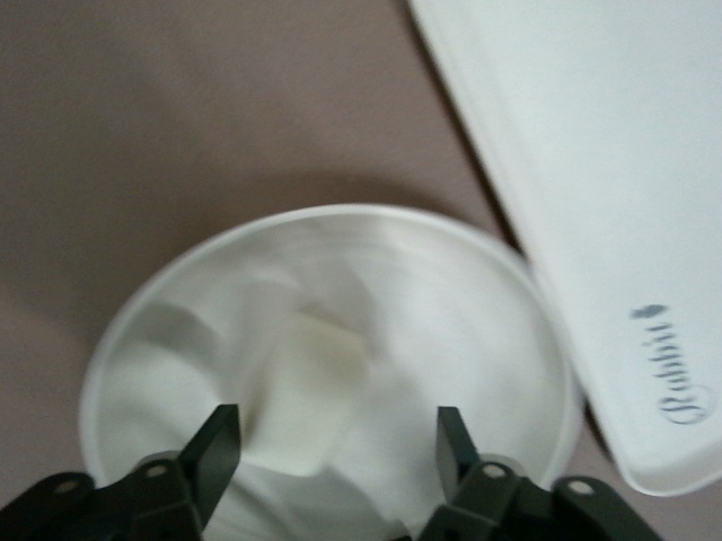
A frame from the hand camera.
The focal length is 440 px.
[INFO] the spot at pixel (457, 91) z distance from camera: 15 cm
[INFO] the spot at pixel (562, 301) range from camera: 19 cm
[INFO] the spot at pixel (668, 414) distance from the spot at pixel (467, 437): 16 cm
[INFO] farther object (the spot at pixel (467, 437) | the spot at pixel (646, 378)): the spot at pixel (646, 378)
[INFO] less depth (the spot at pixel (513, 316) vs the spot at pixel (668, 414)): the spot at pixel (513, 316)
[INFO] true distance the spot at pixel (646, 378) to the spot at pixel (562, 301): 7 cm
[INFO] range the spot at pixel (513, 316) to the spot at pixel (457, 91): 10 cm
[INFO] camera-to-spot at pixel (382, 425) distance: 21 cm
